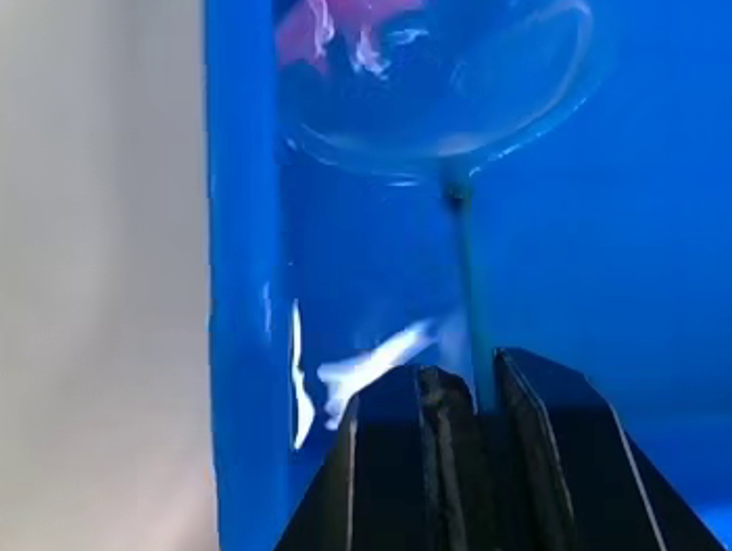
**Tell me whether the spot at (67,330) is closer to the camera than the spot at (420,497).**
no

**How far is the spot at (257,1) from where the picture was taken?**
12.5 cm

**Work out which of the spot at (399,533) and the spot at (69,111) is closer to the camera.**
the spot at (399,533)

**Work out how far the spot at (21,30) is from the camera's viewpoint.**
20.8 cm

**How far does the camera sit from the spot at (134,322)?**
21.1 cm

**I want to know how far the spot at (399,533) is from the spot at (420,497).**
0.4 cm

**Q: distance between the spot at (69,111) and the spot at (257,1)?**
10.3 cm

**What's the as-the-crow-flies distance from the spot at (134,322) to the spot at (67,330)?**
1.6 cm

